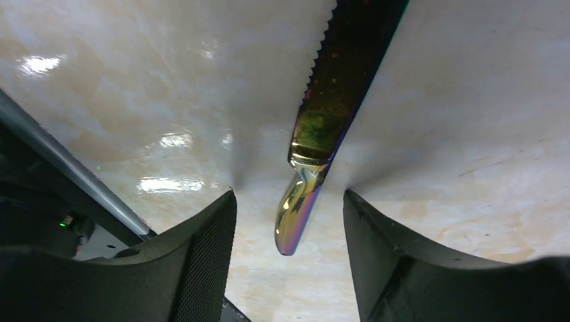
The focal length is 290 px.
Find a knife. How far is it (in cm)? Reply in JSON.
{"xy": [363, 23], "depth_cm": 7.9}
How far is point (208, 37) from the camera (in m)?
0.088
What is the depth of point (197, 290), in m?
0.084
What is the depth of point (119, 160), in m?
0.143
